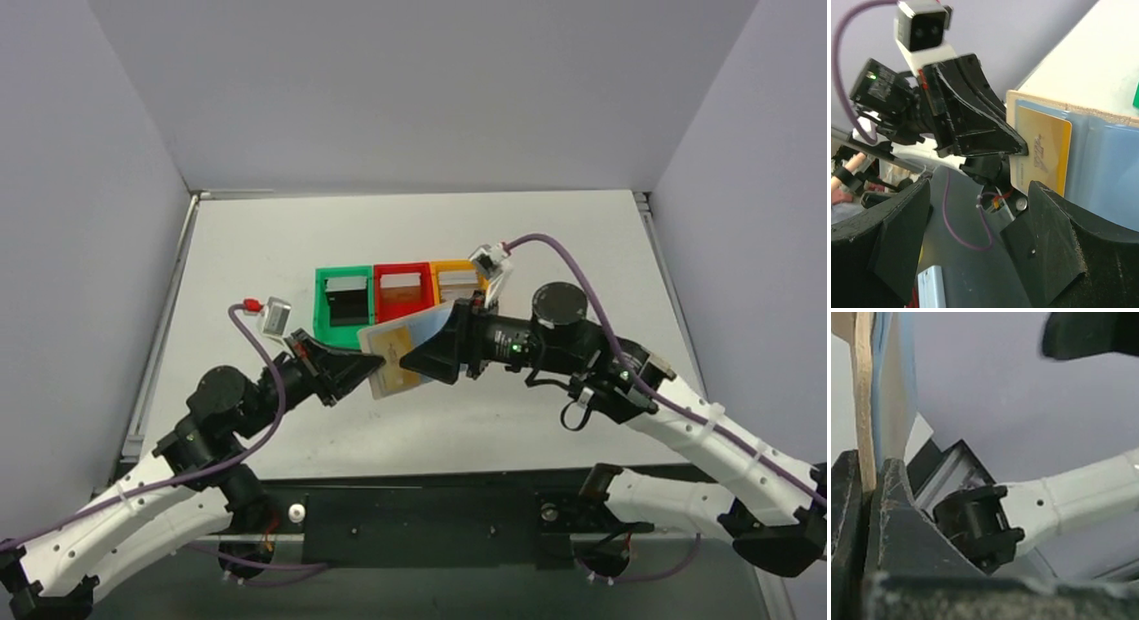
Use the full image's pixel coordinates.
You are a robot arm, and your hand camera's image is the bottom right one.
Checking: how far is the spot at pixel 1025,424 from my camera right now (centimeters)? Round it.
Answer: Maybe 85 cm.
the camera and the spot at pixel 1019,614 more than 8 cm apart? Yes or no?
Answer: no
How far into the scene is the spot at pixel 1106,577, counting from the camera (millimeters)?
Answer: Roughly 892 mm.
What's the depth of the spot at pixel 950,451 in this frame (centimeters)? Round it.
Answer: Around 86 cm.
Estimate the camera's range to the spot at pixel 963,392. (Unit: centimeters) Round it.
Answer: 85 cm from the camera.
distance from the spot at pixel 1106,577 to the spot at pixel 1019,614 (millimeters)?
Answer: About 891 mm apart.
